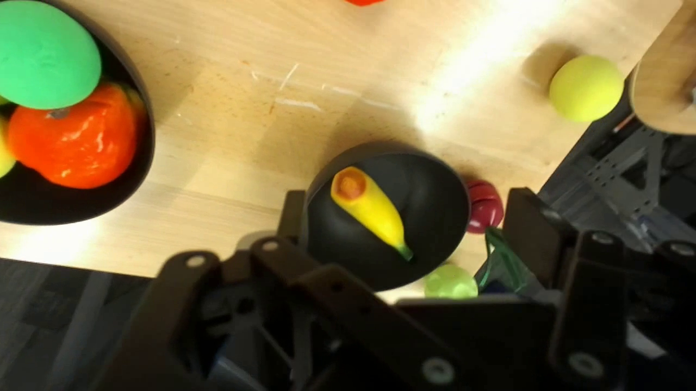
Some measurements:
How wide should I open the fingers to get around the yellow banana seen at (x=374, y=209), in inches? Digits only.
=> 1.4
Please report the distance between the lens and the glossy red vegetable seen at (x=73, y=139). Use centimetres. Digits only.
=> 26.6
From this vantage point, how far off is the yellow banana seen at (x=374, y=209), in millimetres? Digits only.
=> 364
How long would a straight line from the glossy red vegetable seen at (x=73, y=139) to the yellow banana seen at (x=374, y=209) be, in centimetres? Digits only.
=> 23.4
